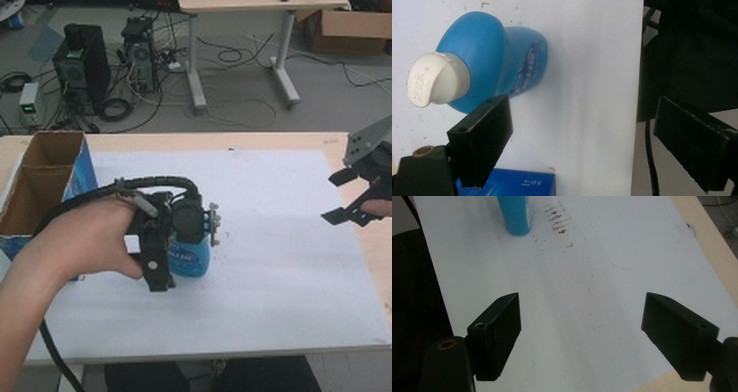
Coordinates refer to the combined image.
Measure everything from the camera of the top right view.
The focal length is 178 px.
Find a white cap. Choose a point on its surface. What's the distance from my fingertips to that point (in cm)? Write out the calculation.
Where the fingertips would meet: pixel (580, 110), depth ≈ 11.4 cm
White cap: pixel (435, 80), depth ≈ 10.4 cm
Forward = object depth − fingertip depth = 10.4 − 11.4 = -1.0 cm
Right of the fingertips ≈ -8.6 cm
Down from the fingertips ≈ -1.8 cm
Total distance = √(forward² + right² + down²) = √((-1.0)² + (-8.6)² + (-1.8)²) = 8.8 cm
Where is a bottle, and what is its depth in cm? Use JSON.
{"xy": [495, 57], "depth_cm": 13.4}
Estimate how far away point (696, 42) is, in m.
0.35
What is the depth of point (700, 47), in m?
0.34
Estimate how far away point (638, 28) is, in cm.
25.9
